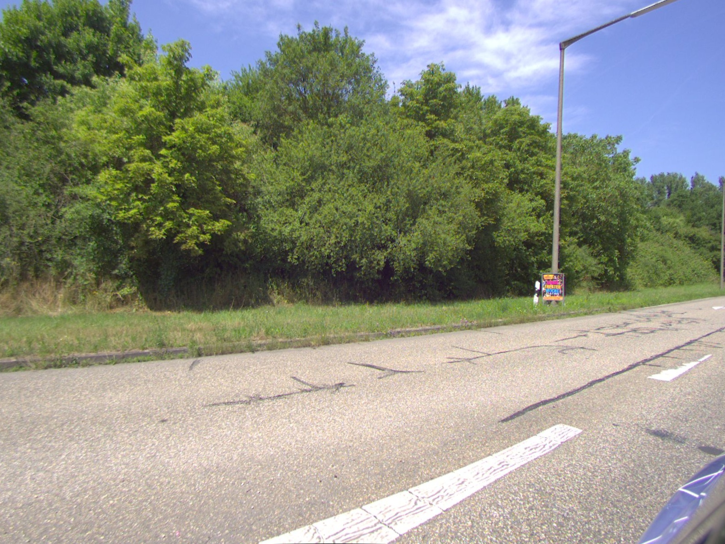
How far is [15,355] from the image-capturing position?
5974mm

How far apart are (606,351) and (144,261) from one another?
40.6 feet

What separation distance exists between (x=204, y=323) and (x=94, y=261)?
5.96 meters

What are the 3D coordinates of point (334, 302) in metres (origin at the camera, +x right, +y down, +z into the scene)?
(-1.02, 1.05, 16.26)

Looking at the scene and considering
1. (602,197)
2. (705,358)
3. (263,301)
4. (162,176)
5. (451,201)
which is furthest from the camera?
(602,197)

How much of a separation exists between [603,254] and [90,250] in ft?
102

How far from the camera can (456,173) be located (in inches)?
637

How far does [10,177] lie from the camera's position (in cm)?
1287

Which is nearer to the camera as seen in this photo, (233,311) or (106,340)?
(106,340)

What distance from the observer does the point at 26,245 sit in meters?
11.8

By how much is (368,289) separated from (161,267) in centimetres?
767

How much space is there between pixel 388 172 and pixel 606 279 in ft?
69.7

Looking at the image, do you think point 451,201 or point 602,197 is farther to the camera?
point 602,197

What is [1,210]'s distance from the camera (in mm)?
11496

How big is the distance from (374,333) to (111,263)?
28.0ft

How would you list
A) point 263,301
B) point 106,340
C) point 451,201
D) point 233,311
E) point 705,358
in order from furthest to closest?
1. point 451,201
2. point 263,301
3. point 233,311
4. point 705,358
5. point 106,340

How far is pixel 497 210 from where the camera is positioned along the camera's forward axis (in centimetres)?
1876

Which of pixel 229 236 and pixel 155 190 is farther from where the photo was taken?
pixel 229 236

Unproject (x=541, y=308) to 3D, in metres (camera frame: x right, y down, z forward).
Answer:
(5.54, 1.09, 14.45)

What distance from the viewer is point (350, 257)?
1658cm

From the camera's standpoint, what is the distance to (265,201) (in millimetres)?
15534

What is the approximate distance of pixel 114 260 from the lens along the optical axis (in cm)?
1307

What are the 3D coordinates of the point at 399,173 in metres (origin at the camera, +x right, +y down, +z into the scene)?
(1.22, -3.11, 14.94)
